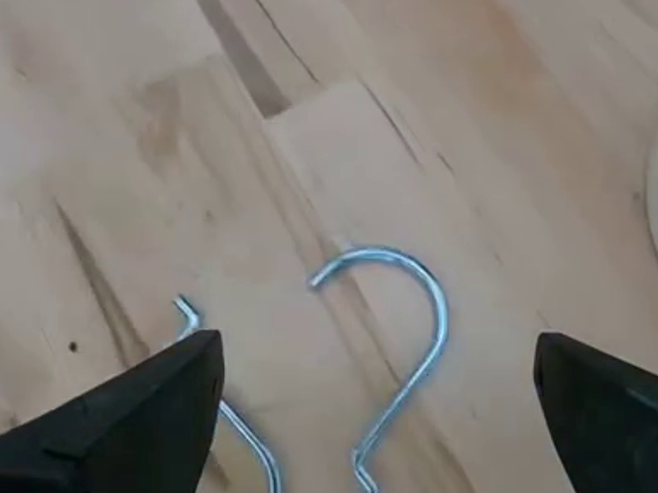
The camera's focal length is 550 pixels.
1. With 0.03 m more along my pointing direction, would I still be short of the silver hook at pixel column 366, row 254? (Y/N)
Y
